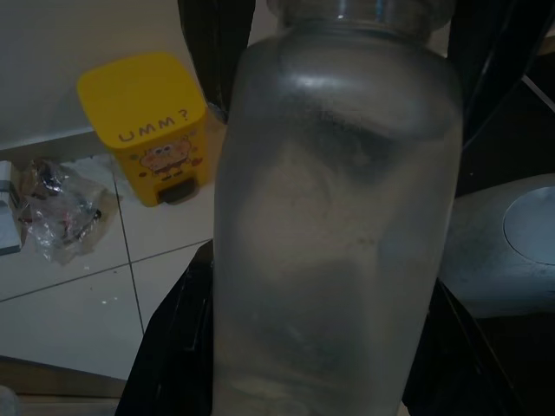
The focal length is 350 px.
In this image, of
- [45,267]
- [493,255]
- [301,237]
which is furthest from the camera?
[45,267]

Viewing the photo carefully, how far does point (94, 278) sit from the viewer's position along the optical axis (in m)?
0.805

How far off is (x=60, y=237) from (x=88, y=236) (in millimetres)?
60

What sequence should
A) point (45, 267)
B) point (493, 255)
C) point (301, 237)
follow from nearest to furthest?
point (301, 237) < point (493, 255) < point (45, 267)

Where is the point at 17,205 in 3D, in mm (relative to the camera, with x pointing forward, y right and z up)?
(821, -627, 7)

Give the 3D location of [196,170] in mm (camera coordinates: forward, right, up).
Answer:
(872, -207, 97)

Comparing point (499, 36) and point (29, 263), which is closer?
point (499, 36)

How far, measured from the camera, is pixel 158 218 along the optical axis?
88.4 centimetres

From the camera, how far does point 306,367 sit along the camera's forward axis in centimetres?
6.4

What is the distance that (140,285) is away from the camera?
0.809m

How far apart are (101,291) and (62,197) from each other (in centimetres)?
23.8

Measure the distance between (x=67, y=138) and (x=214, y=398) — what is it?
986 mm

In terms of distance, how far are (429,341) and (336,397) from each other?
0.022m

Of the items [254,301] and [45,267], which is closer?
[254,301]

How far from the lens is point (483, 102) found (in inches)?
2.68

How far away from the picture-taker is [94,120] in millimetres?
692

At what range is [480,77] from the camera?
6.7 cm

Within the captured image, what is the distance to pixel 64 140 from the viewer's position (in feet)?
2.876

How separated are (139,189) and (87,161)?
236 mm

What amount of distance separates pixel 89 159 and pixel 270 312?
103.1cm

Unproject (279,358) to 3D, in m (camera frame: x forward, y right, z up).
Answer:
(0.064, 0.000, -0.028)

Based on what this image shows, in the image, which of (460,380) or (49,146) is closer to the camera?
(460,380)

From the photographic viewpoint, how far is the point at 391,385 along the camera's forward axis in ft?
0.213
